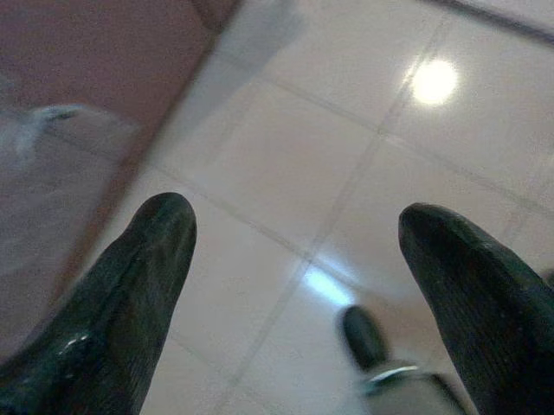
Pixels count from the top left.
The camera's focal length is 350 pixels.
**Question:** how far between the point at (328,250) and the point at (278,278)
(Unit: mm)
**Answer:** 118 millimetres

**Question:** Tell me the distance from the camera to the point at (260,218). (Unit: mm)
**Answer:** 736 millimetres

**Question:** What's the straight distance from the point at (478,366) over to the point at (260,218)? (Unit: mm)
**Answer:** 671 millimetres

